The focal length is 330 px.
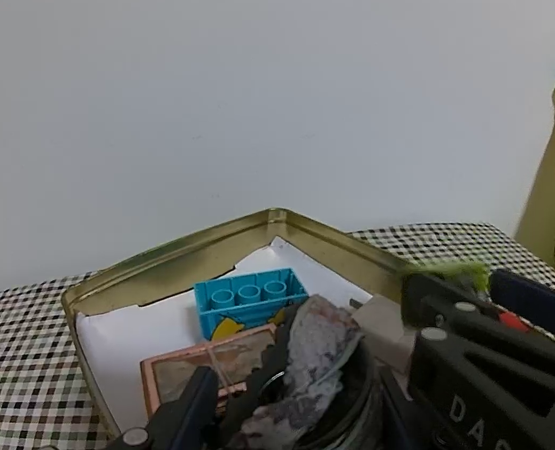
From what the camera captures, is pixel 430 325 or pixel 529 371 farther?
pixel 430 325

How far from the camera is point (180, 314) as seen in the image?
0.224 metres

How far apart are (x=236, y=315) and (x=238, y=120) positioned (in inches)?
7.45

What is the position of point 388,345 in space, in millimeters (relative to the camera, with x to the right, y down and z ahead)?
(64, 68, 172)

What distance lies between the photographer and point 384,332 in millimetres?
179

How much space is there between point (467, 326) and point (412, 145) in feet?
0.998

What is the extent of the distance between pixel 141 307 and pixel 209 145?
15.4 cm

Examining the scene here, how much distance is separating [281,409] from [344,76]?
0.297m

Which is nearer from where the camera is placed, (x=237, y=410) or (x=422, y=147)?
(x=237, y=410)

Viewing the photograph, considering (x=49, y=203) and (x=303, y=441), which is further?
(x=49, y=203)

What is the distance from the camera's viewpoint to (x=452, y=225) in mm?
388

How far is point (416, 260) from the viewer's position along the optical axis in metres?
0.306

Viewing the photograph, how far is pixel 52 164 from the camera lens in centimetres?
25.6

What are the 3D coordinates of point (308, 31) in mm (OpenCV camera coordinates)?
(26, -182, 267)

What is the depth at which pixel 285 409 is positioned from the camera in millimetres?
79

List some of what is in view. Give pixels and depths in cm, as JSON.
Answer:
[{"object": "crumpled grey can", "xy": [307, 401], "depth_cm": 8.0}, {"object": "gold tin", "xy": [174, 251], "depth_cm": 23.2}]

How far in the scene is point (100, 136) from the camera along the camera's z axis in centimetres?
26.2

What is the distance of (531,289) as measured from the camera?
0.113m
